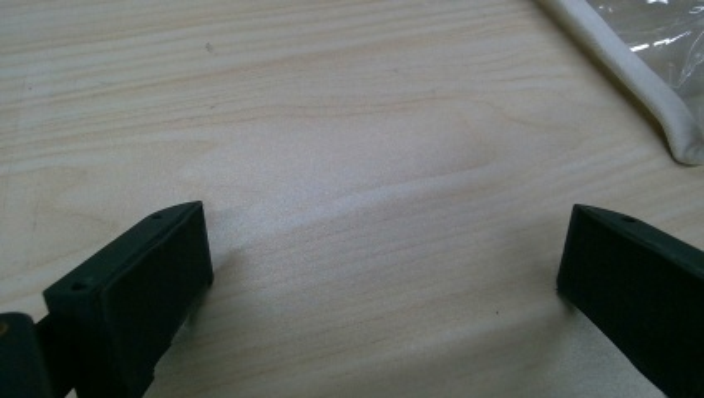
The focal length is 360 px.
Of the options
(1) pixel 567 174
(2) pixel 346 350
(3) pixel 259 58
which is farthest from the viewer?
(3) pixel 259 58

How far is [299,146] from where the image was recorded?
118 millimetres

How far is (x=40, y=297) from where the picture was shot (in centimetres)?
9.9

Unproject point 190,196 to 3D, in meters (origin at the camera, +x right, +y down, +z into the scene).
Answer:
(-0.050, -0.001, 0.111)

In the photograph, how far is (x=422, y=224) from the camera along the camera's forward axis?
10.6cm

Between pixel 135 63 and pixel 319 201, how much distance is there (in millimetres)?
92

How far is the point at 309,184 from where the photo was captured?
0.11m

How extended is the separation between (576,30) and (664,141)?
0.05 meters

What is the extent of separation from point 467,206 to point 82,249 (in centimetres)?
11.4

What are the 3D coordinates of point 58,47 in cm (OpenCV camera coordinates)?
(-11.4, -5.9, 13.9)

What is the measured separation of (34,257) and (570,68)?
187 mm

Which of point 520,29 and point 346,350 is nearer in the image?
point 346,350

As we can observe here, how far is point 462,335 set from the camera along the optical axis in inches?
3.65

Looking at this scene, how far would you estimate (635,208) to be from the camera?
4.25 inches

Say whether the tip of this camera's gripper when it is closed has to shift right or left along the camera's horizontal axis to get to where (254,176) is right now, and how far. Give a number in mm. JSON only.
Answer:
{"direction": "left", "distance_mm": 40}

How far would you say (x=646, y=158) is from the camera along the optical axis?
0.379ft

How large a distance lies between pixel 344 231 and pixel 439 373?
4.5 centimetres

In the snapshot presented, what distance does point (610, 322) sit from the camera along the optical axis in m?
0.07

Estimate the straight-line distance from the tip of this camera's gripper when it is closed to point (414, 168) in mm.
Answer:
20

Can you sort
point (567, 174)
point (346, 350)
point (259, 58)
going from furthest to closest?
1. point (259, 58)
2. point (567, 174)
3. point (346, 350)

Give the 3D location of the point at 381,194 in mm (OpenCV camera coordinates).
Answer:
(9, -1, 111)

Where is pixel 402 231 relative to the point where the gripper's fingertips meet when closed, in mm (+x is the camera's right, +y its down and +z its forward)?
(5, 2, -8)

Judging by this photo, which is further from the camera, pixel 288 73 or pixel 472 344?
pixel 288 73

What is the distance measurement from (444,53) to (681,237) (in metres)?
0.10

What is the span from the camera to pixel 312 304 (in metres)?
0.10

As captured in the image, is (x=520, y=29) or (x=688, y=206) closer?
(x=688, y=206)

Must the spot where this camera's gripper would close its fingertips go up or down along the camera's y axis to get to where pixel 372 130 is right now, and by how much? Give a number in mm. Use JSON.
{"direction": "up", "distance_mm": 31}
